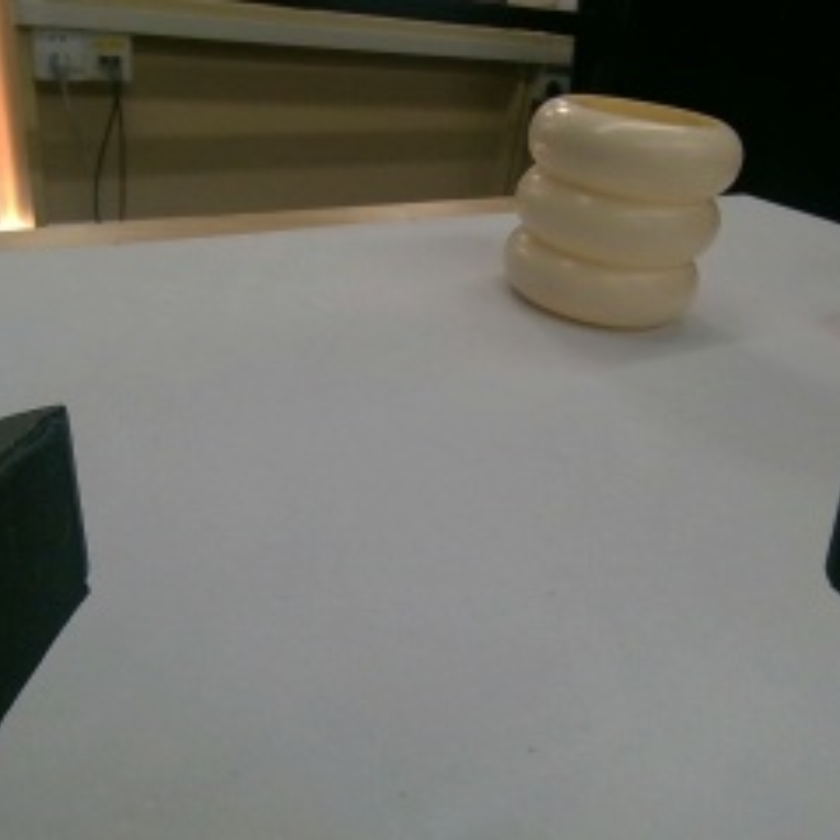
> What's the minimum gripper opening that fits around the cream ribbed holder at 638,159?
Width-wise, the cream ribbed holder at 638,159 comes in at 3.9 inches.
